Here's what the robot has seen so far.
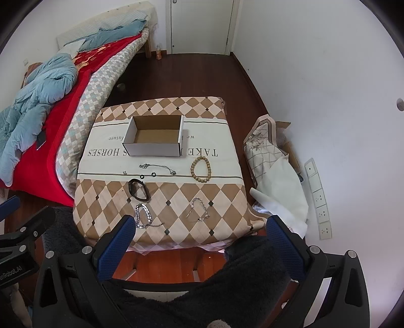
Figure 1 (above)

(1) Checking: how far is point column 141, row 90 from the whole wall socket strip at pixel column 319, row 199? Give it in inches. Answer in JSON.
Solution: {"value_in": 66.9}
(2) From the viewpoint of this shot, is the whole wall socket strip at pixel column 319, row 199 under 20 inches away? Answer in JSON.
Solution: {"value": false}
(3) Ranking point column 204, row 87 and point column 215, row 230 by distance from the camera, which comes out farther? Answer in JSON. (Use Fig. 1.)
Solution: {"value": "point column 204, row 87"}
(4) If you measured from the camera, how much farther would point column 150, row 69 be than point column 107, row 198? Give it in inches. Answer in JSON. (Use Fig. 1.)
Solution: {"value_in": 44.3}
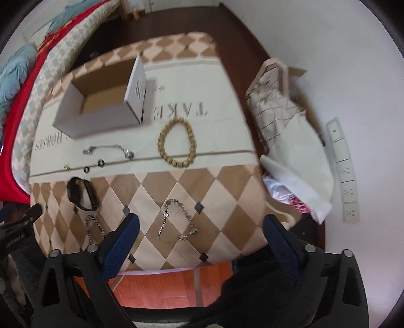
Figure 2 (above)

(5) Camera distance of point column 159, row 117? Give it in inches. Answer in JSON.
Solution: {"value_in": 10.3}
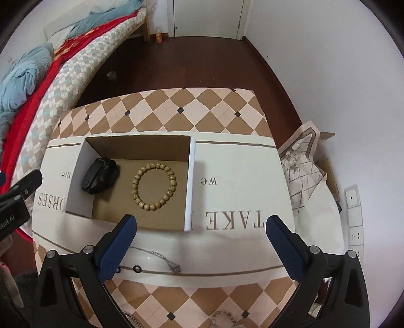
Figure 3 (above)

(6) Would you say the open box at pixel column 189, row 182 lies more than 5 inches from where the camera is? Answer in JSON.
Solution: {"value": true}
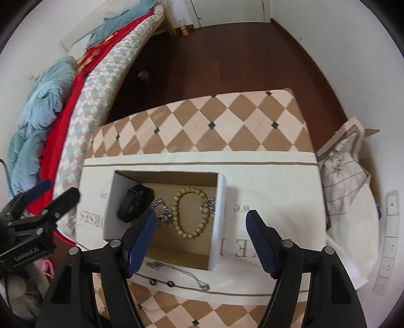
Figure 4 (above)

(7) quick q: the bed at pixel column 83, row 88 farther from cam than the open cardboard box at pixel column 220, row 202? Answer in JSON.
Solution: {"value": true}
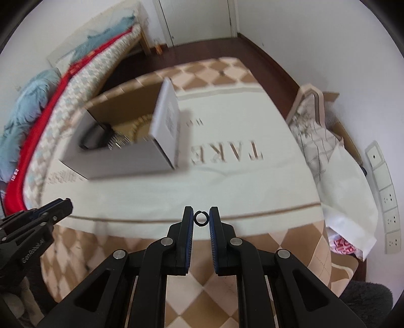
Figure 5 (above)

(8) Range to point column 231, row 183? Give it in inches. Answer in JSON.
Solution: {"value_in": 7.4}
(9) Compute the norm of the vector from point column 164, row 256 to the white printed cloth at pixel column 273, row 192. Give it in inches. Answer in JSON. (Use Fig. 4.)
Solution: {"value_in": 7.5}
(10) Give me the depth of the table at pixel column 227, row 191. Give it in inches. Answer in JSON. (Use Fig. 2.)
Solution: {"value_in": 9.4}
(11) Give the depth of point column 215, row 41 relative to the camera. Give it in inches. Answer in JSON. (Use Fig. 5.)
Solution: {"value_in": 56.3}
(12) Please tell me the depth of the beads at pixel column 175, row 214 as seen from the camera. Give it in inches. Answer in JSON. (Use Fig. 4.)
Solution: {"value_in": 9.9}
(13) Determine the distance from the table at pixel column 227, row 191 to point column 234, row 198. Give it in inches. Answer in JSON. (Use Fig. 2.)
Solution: {"value_in": 0.6}
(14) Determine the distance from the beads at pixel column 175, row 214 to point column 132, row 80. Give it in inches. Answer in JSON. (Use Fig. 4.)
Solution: {"value_in": 56.4}
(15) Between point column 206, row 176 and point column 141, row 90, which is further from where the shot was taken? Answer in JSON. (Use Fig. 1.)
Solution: {"value": "point column 141, row 90"}
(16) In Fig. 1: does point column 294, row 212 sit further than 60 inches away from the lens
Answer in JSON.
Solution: {"value": false}
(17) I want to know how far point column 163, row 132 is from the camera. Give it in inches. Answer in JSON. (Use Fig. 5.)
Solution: {"value_in": 6.7}
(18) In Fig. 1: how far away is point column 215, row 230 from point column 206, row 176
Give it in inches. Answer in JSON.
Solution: {"value_in": 6.4}
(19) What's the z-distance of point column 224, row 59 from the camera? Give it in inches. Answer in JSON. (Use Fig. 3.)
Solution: {"value_in": 45.6}
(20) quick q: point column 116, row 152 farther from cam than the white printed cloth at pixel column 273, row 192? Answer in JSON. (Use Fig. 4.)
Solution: {"value": true}
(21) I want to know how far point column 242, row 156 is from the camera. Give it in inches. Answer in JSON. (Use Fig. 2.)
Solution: {"value_in": 9.9}
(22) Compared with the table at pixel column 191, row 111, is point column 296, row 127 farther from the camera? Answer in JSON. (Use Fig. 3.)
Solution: {"value": true}
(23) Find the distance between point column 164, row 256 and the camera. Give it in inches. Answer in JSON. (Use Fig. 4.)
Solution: {"value_in": 7.5}
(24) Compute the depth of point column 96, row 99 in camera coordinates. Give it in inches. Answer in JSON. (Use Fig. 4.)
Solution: {"value_in": 18.5}
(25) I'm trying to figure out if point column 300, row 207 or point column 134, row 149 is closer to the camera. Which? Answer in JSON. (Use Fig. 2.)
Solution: {"value": "point column 134, row 149"}
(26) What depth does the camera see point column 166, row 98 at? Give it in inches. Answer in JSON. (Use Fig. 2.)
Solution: {"value_in": 10.6}
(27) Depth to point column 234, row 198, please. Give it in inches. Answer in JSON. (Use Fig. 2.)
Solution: {"value_in": 9.4}
